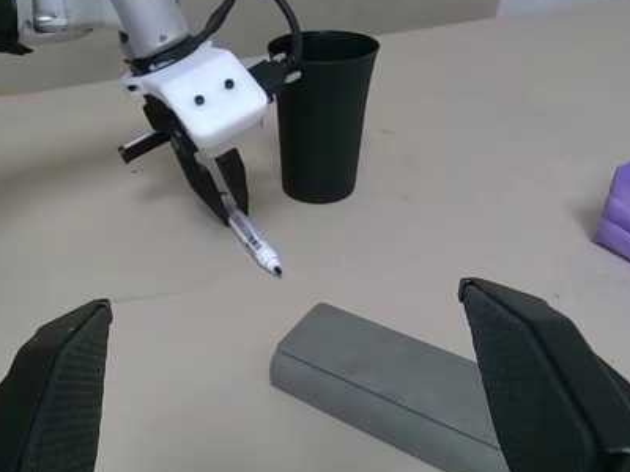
<question>If I'm looking through this camera, how far away is the spot at (136,49)? (Unit: millimetres) No need to be exact. Digits only.</question>
<answer>391</answer>
<question>Estimate the true distance between the spot at (30,98) and the spot at (136,49). (Unit: millimetres) No need to be exact. Digits only.</question>
<answer>397</answer>
<question>Estimate the extra distance from the camera to the spot at (391,175) compared with the spot at (37,398). (Unit: millimetres) No need to be exact. Digits only.</question>
<answer>470</answer>
<question>Find the depth of the spot at (559,167). (Unit: millimetres) No need to be exact. Digits only.</question>
<answer>573</answer>
